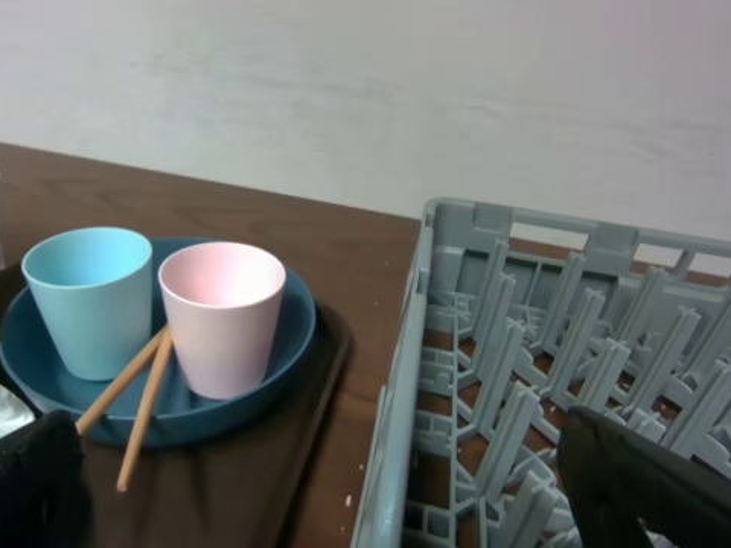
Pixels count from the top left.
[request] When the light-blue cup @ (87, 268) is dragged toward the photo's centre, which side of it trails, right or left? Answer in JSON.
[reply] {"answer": "left"}
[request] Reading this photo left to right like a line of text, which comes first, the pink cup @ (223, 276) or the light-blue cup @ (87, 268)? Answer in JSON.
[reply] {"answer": "the light-blue cup"}
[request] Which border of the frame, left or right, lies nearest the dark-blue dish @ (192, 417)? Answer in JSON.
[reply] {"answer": "left"}
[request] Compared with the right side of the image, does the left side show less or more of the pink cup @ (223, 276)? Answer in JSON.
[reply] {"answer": "more"}
